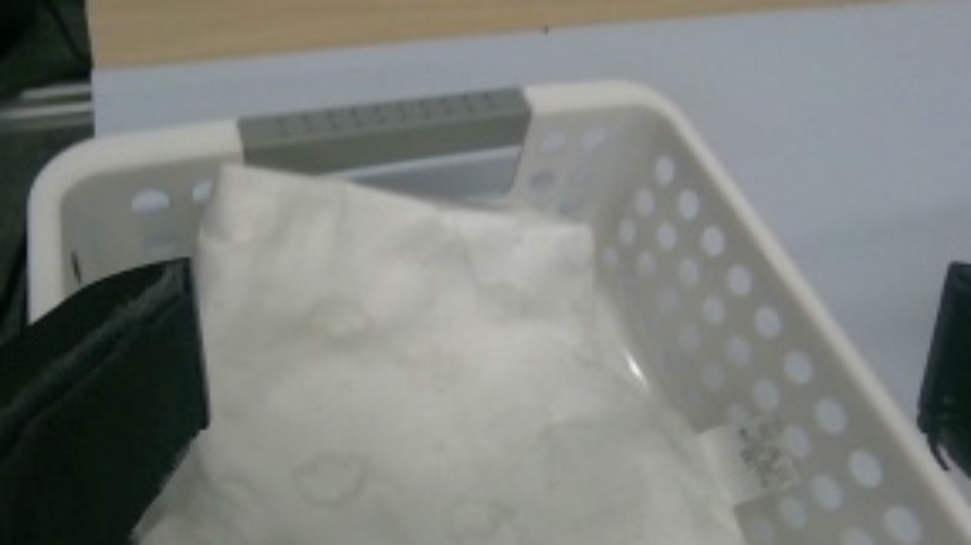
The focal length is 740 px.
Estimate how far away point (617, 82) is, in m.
0.227
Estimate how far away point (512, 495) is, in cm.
19.4
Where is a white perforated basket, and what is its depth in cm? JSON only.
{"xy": [583, 150], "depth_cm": 23.2}
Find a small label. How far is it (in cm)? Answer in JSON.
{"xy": [749, 458], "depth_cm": 20.5}
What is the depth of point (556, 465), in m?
0.203
